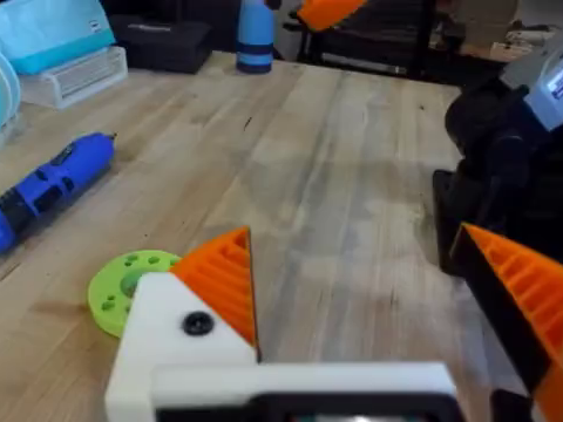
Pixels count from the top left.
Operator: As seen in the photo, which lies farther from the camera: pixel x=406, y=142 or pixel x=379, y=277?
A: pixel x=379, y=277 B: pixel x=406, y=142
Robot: B
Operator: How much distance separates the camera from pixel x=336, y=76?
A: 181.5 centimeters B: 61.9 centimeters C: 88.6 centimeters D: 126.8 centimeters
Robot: C
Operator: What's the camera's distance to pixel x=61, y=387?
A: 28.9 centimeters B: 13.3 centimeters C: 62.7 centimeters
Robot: A
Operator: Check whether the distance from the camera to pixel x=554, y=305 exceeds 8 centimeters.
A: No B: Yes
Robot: B
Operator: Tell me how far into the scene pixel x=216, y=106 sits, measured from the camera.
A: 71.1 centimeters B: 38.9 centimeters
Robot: A
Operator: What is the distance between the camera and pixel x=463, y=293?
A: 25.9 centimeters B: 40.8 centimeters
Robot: B
